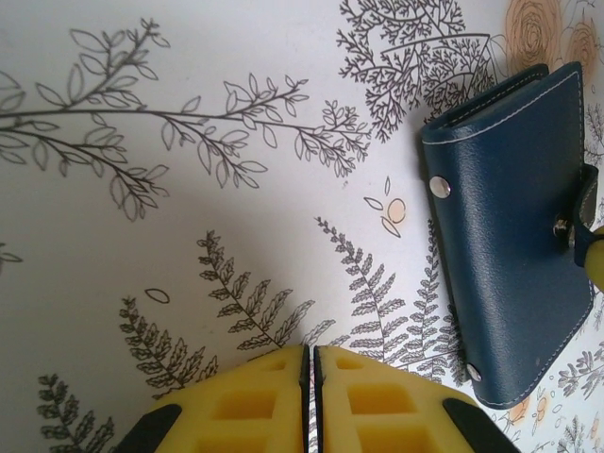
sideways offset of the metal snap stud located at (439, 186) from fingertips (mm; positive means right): 36
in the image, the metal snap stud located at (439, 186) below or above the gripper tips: above
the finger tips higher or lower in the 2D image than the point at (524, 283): lower
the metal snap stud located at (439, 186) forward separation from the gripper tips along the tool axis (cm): 3
